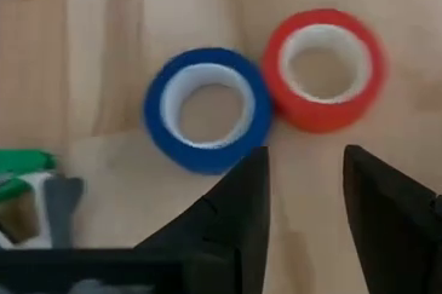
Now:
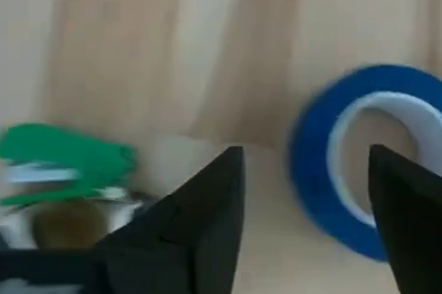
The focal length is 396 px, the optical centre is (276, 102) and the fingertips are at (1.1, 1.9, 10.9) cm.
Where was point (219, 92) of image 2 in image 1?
[105, 104]
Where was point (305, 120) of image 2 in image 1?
[146, 100]
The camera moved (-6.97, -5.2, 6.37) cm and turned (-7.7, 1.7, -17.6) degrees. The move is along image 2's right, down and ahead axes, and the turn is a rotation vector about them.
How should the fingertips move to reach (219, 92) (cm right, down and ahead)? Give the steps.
In image 1: (105, 104)
Lens distortion: small
With the camera's turn undone = (105, 104) rotated by (7.7, -1.7, 17.6) degrees = (104, -5)
Shift in x = 104 - 219 = -115 px
Pixels from centre = 104 - 276 = -172 px
Depth = (focal length · move right - pixels from centre · move ahead) / shift = (396 · (-6.97) - (-172) · 6.37) / (-115) = (-2760.12 - (-1095.64)) / (-115) = -1664.48 / (-115) = 14.5 cm
Right of the camera = (x - centre x) · depth / focal length = (219 - 276) · 14.5 / 396 = -2.1 cm
Down from the camera = (y - centre y) · depth / focal length = (92 - 102) · 14.5 / 396 = -0.4 cm
From the fingertips = (right, down, depth) - fingertips = (-2.1, -0.4, 14.5) - (1.1, 1.9, 10.9) = (-3.2, -2.3, 3.6) cm
Between the fingers? no
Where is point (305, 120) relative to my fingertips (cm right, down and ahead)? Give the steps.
In image 1: (146, 100)
Lens distortion: small
With the camera's turn undone = (146, 100) rotated by (7.7, -1.7, 17.6) degrees = (146, 5)
Shift in x = 146 - 305 = -159 px
Pixels from centre = 146 - 276 = -130 px
Depth = (focal length · move right - pixels from centre · move ahead) / shift = (396 · (-6.97) - (-130) · 6.37) / (-159) = (-2760.12 - (-828.1)) / (-159) = -1932.02 / (-159) = 12.2 cm
Right of the camera = (x - centre x) · depth / focal length = (305 - 276) · 12.2 / 396 = 0.9 cm
Down from the camera = (y - centre y) · depth / focal length = (120 - 102) · 12.2 / 396 = 0.6 cm
From the fingertips = (right, down, depth) - fingertips = (0.9, 0.6, 12.2) - (1.1, 1.9, 10.9) = (-0.2, -1.3, 1.3) cm
Between the fingers? no
